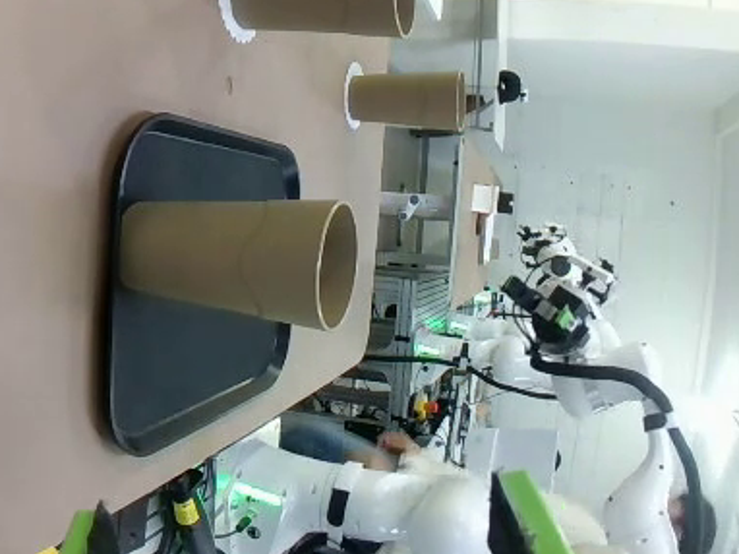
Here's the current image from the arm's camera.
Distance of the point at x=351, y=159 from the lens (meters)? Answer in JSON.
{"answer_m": 1.006}
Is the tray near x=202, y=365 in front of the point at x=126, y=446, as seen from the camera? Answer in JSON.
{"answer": false}
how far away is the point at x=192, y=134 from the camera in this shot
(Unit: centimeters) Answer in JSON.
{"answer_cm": 55.1}
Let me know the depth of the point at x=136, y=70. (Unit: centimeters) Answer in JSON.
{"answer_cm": 47.4}
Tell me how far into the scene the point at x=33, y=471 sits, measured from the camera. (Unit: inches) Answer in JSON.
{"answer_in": 16.1}
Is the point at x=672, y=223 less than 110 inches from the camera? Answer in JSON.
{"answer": false}
